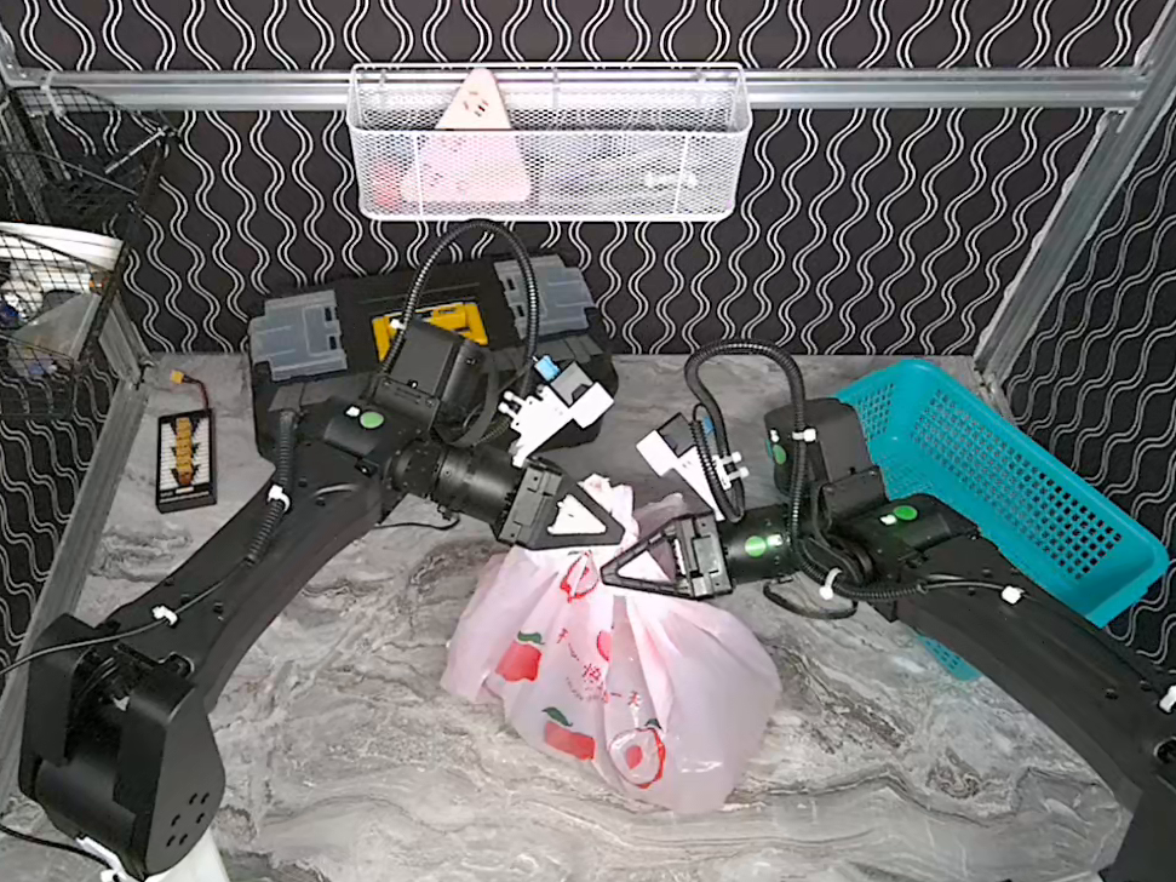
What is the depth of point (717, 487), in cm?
65.5
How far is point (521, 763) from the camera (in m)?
0.885
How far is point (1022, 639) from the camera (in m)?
0.519
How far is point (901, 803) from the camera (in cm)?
86.4
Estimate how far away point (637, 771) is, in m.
0.793
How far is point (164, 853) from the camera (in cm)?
47.8
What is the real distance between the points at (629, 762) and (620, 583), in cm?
17.5
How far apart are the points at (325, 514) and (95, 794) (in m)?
0.193
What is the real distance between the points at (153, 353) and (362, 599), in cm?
52.6
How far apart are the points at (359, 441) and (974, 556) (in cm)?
40.6
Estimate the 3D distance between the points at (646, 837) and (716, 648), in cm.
20.2
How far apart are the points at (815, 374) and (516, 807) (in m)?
0.703
